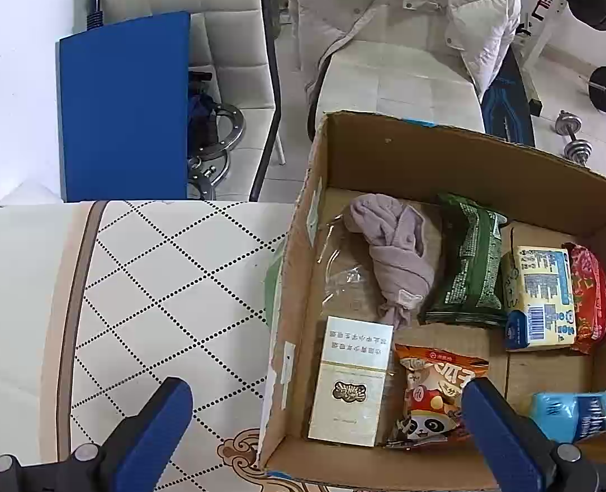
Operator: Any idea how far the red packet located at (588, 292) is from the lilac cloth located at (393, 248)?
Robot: About 202 mm
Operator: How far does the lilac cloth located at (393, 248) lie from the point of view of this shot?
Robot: About 269 mm
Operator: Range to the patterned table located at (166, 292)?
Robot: About 321 mm
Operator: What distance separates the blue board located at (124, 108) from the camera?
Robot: About 576 mm
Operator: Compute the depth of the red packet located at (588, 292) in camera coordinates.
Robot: About 239 mm
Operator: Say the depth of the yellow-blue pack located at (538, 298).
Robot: About 244 mm
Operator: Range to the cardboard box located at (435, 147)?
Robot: About 255 mm
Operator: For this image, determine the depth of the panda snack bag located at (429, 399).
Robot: About 220 mm
